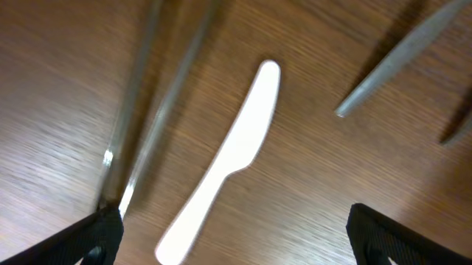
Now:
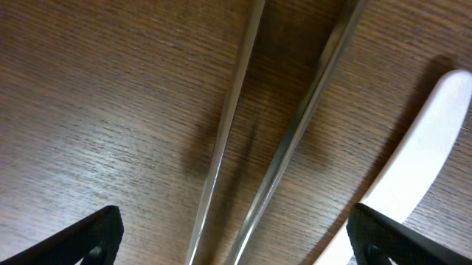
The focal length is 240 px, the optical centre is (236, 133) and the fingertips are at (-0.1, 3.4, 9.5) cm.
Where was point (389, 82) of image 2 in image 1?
[237, 66]
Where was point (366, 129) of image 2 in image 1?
[225, 95]
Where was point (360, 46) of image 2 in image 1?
[220, 42]
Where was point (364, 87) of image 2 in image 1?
[223, 67]
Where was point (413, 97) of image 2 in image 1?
[251, 76]
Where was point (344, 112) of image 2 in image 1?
[211, 83]
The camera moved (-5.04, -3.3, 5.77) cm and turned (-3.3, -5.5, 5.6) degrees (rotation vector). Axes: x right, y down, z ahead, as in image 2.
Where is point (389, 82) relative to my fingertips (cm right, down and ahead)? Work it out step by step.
In image 1: (237, 66)
Lens distortion: small
With the camera's turn undone = (237, 66) rotated by (3.3, 5.5, -5.6) degrees = (253, 50)
Shift in x = 253 - 389 = -136 px
Pixels from centre = 253 - 236 = 17 px
Depth = (focal length * move right - pixels from centre * move ahead) / shift = (240 * (-5.04) - 17 * 5.77) / (-136) = (-1209.6 - 98.09) / (-136) = -1307.69 / (-136) = 9.6 cm
Right of the camera = (x - centre x) * depth / focal length = (389 - 236) * 9.6 / 240 = 6.1 cm
Down from the camera = (y - centre y) * depth / focal length = (82 - 133) * 9.6 / 240 = -2.0 cm
Offset = (right, down, depth) - fingertips = (6.1, -2.0, 9.6) - (-0.1, 3.4, 9.5) = (6.2, -5.4, 0.1) cm
If I closed now, would that point be between the fingertips? no
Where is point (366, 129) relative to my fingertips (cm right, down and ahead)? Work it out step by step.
In image 1: (225, 95)
Lens distortion: small
With the camera's turn undone = (225, 95) rotated by (3.3, 5.5, -5.6) degrees = (244, 81)
Shift in x = 244 - 366 = -122 px
Pixels from centre = 244 - 236 = 8 px
Depth = (focal length * move right - pixels from centre * move ahead) / shift = (240 * (-5.04) - 8 * 5.77) / (-122) = (-1209.6 - 46.16) / (-122) = -1255.76 / (-122) = 10.3 cm
Right of the camera = (x - centre x) * depth / focal length = (366 - 236) * 10.3 / 240 = 5.6 cm
Down from the camera = (y - centre y) * depth / focal length = (129 - 133) * 10.3 / 240 = -0.2 cm
Offset = (right, down, depth) - fingertips = (5.6, -0.2, 10.3) - (-0.1, 3.4, 9.5) = (5.7, -3.6, 0.8) cm
If I closed now, would that point be between the fingertips? no
